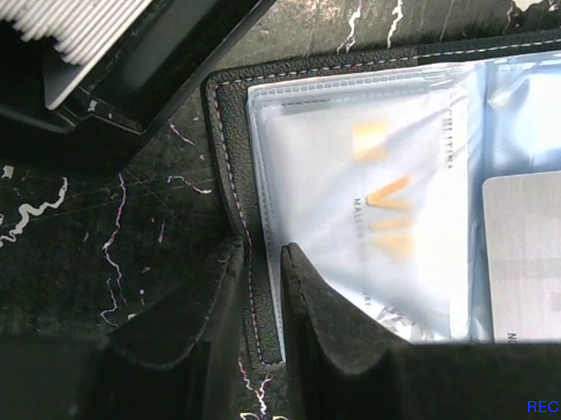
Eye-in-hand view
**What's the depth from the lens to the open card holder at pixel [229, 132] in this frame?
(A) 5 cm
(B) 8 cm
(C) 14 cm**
C

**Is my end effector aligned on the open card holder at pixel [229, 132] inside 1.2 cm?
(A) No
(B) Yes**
A

